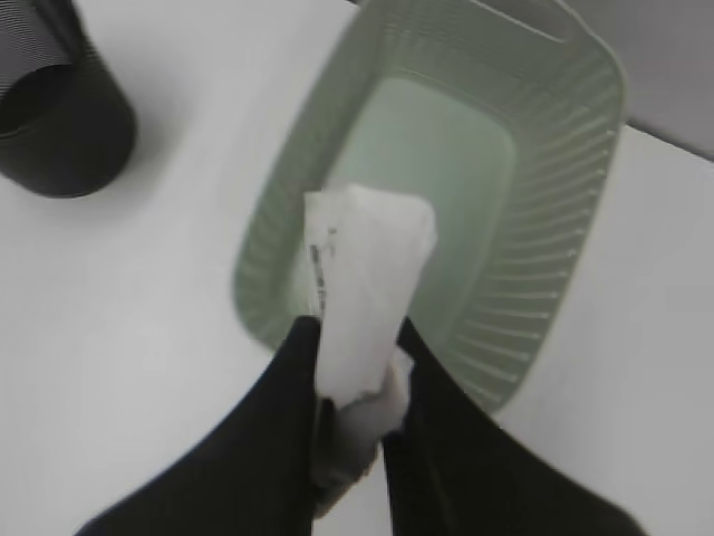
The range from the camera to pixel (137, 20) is 32.8 cm.
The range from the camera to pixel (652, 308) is 34.1 cm.
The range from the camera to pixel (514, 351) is 26.1 cm.
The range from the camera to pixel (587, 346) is 33.4 cm.
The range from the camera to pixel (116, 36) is 32.5 cm.
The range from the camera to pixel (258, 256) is 29.5 cm.
